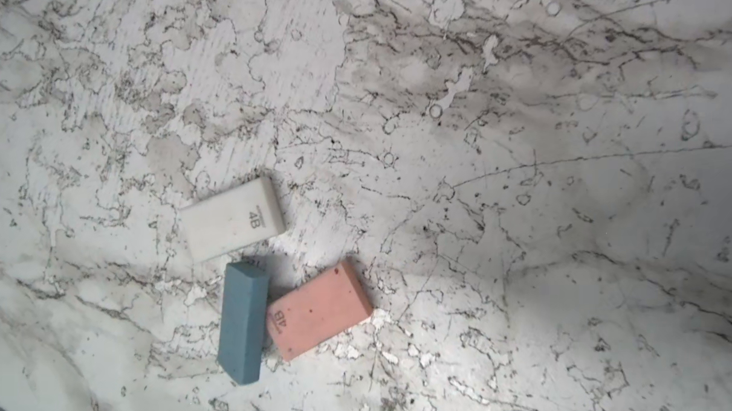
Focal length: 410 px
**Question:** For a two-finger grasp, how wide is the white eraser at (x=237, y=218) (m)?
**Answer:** My estimate is 0.024 m.

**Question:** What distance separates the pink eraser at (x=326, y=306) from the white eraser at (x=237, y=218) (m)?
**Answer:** About 0.054 m apart.

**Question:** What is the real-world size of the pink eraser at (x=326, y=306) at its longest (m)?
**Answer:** Roughly 0.046 m.

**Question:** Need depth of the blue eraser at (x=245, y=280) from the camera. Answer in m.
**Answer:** Around 0.175 m.

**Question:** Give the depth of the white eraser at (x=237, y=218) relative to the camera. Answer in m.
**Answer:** That's 0.181 m.

